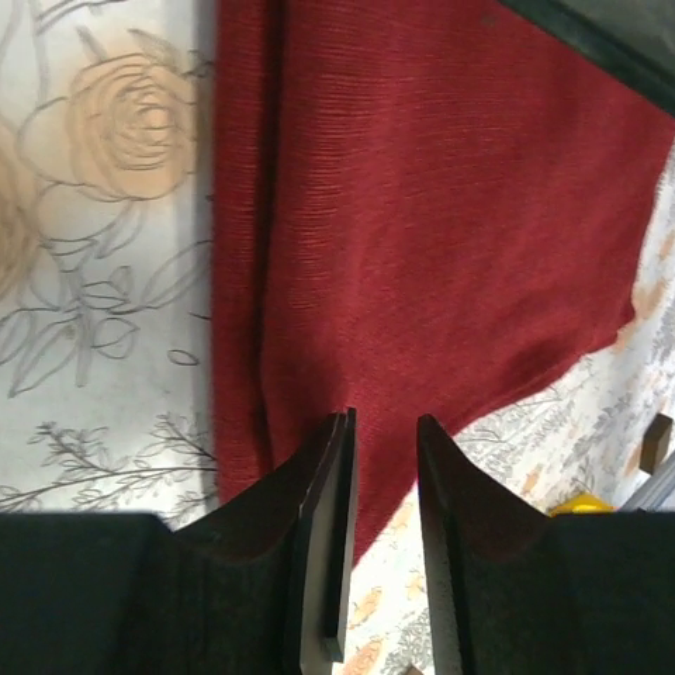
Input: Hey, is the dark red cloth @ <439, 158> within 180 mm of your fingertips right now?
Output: yes
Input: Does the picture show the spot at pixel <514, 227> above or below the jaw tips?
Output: above
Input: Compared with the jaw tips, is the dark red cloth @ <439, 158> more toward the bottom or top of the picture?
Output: top
